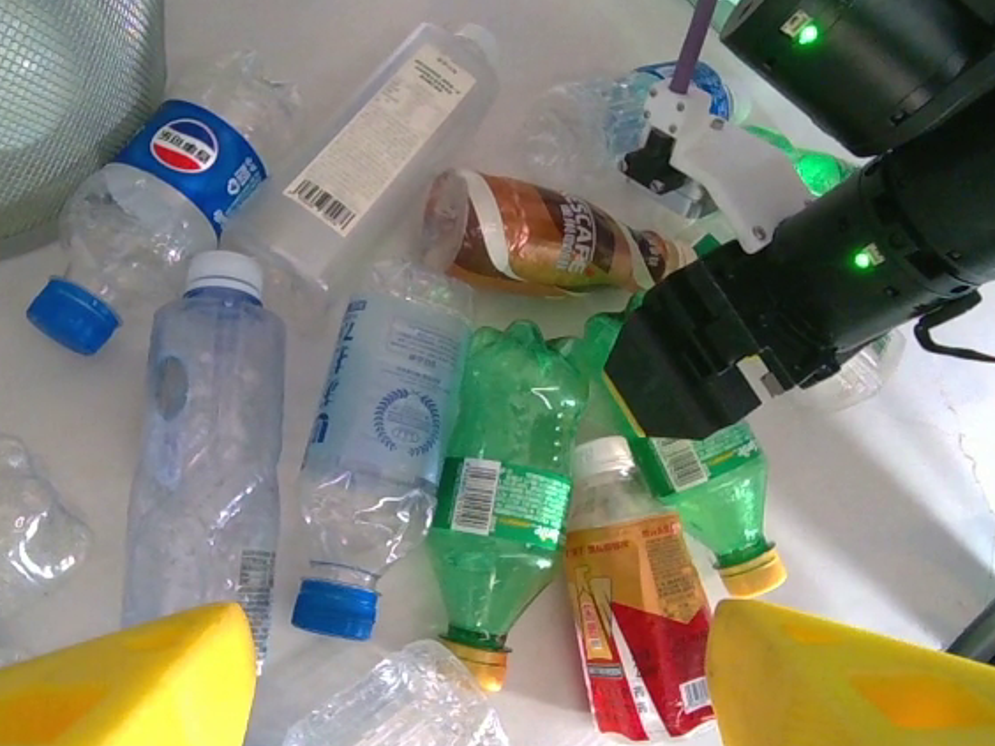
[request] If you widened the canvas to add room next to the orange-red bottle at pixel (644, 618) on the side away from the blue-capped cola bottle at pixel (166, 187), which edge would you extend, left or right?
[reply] right
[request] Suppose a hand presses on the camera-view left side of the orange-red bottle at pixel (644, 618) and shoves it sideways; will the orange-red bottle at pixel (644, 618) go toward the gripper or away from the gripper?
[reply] away from the gripper
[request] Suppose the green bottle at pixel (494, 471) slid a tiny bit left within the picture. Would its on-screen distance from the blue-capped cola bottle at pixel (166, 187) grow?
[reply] no
